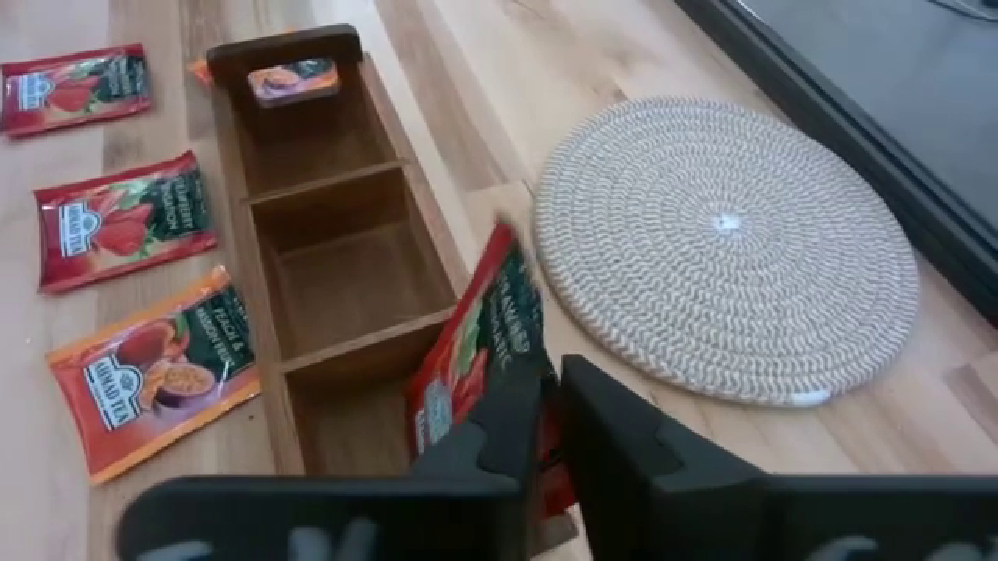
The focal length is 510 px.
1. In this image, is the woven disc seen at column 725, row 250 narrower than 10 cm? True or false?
false
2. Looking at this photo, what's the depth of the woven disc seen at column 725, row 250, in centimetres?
25.7 cm
